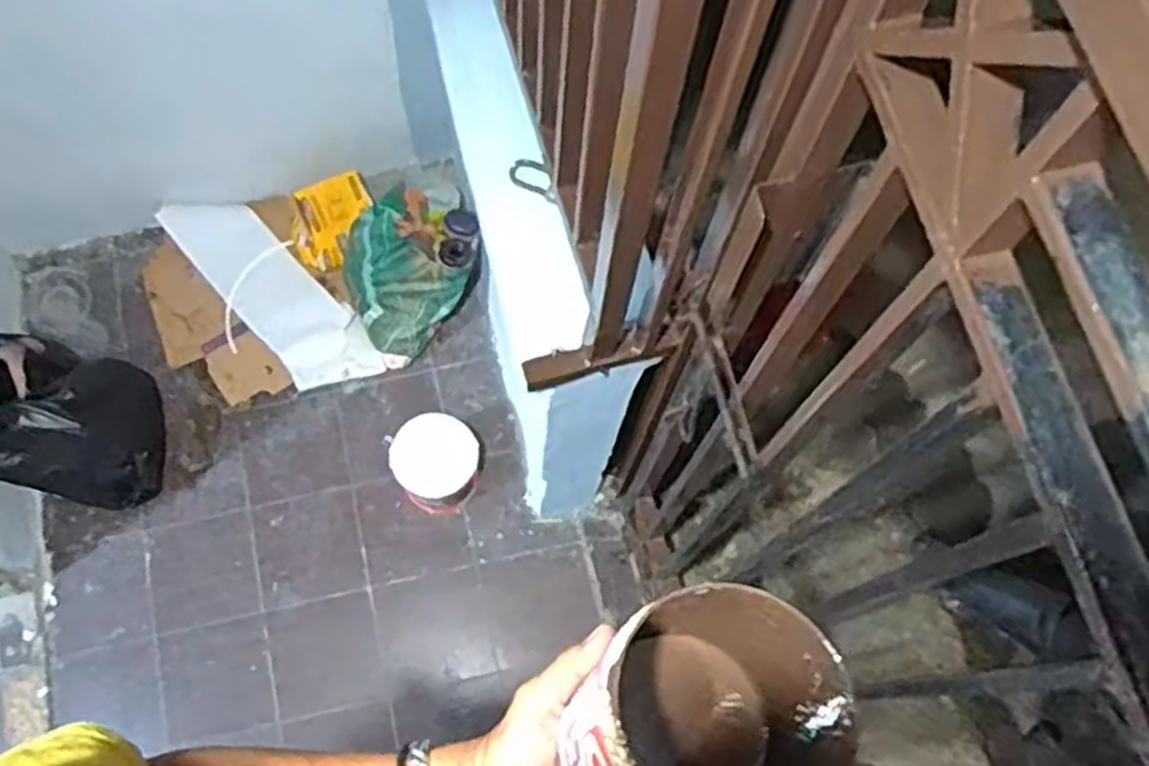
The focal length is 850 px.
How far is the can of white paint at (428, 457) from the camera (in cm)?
190.9
